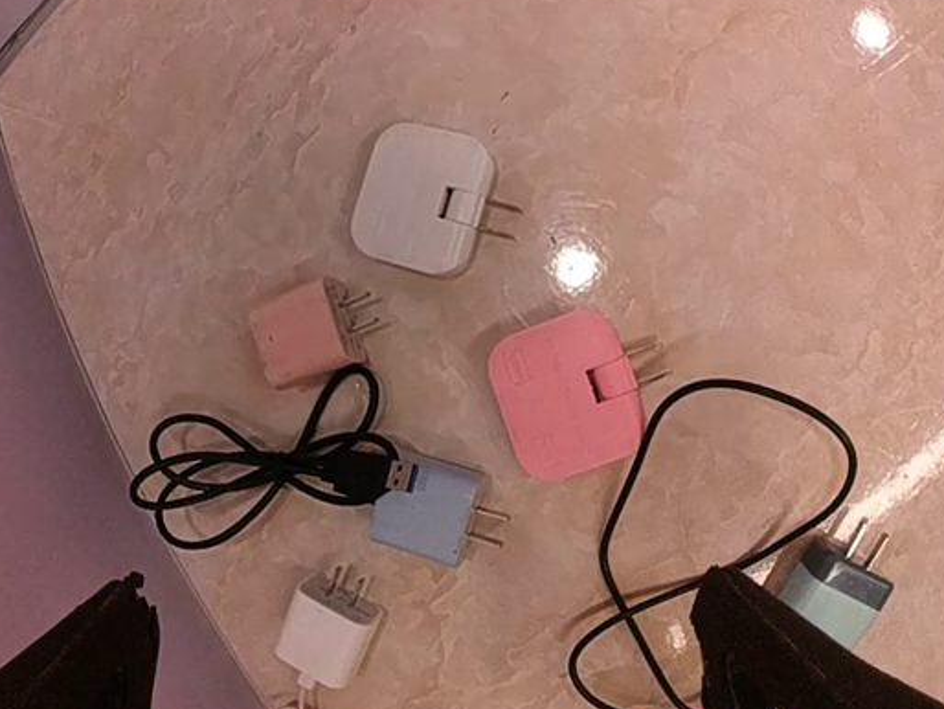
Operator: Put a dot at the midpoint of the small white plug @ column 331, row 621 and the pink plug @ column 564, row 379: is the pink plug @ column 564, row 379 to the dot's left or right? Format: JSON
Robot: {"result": "right"}
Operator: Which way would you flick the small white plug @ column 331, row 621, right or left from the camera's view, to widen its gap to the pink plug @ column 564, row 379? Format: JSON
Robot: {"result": "left"}
